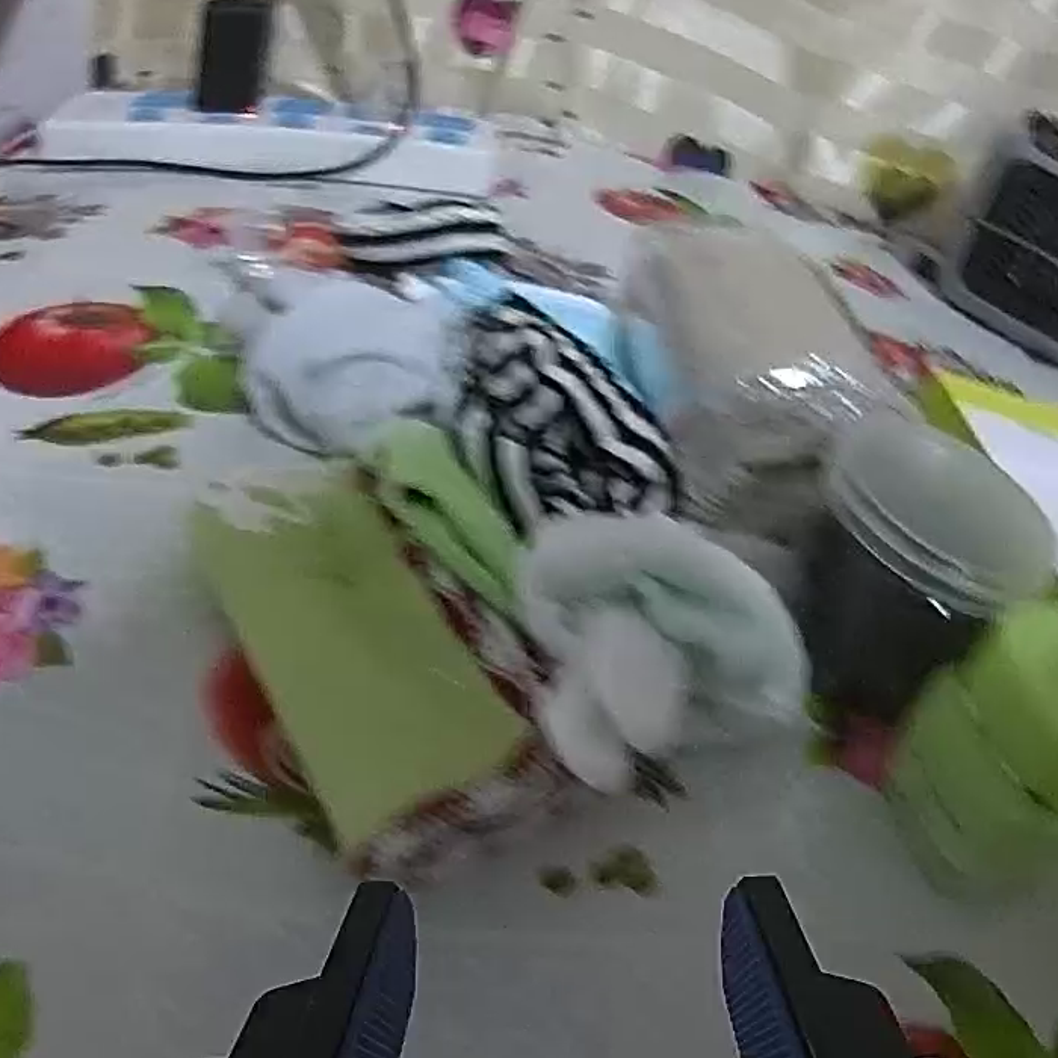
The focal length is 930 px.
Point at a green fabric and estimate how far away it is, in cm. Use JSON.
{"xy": [392, 718], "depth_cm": 17.8}
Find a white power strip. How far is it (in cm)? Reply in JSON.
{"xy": [114, 124], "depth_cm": 39.4}
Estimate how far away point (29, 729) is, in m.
0.19
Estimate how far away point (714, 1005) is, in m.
0.18
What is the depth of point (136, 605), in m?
0.22
